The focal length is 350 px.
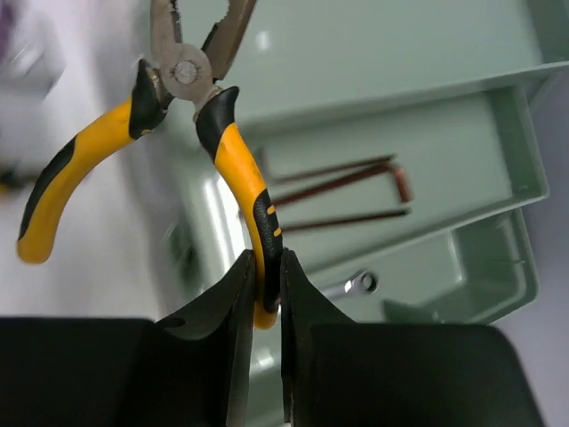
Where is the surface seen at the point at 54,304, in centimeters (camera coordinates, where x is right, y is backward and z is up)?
(-24.6, -36.8, -9.2)

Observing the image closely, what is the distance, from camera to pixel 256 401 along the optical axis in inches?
14.34

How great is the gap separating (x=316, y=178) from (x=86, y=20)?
12.89 inches

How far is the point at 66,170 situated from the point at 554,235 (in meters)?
0.51

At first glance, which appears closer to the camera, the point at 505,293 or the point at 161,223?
the point at 161,223

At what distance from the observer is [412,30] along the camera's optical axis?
0.977 ft

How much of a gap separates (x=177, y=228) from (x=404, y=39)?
25.6 centimetres

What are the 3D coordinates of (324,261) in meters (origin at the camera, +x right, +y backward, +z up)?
(0.037, -0.329, -0.040)

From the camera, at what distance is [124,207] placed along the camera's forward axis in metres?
0.40

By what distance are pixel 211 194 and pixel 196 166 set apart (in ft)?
0.08

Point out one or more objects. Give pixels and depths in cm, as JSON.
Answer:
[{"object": "toolbox", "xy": [524, 133], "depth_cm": 38.5}, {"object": "pliers", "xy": [233, 160], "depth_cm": 12.2}]

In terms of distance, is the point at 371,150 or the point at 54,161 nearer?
the point at 54,161

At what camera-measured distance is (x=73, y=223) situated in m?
0.38

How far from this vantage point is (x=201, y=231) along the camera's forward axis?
0.29m

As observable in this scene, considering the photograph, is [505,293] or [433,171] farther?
[505,293]

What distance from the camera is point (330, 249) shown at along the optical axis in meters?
0.33

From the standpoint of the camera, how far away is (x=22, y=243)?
0.14 m

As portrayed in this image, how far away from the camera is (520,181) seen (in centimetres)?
40.0
